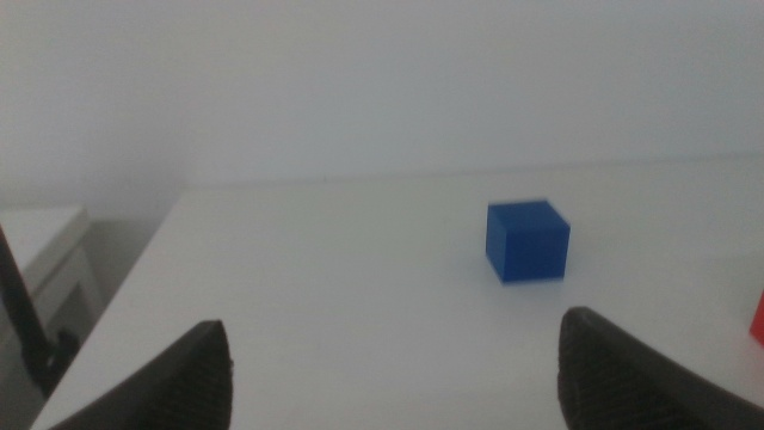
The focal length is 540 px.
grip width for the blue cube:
2.7 in.
